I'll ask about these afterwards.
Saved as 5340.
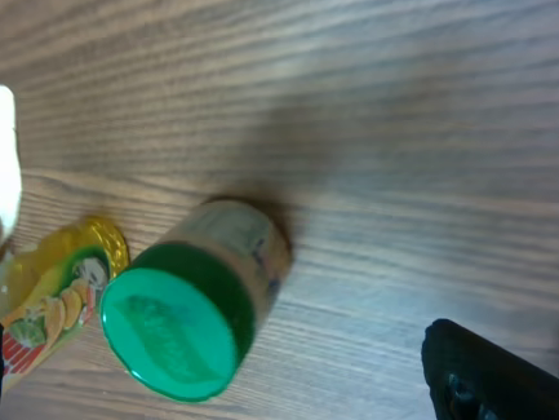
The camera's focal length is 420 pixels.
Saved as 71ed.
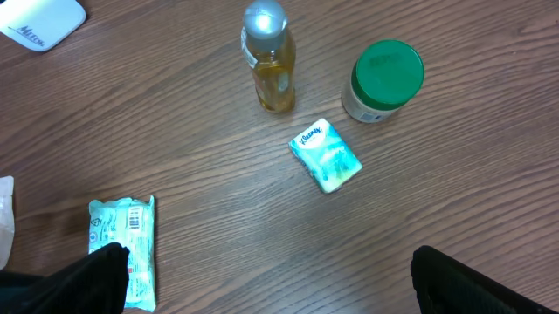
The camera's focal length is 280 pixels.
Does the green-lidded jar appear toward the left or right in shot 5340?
left
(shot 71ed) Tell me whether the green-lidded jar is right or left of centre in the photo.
right
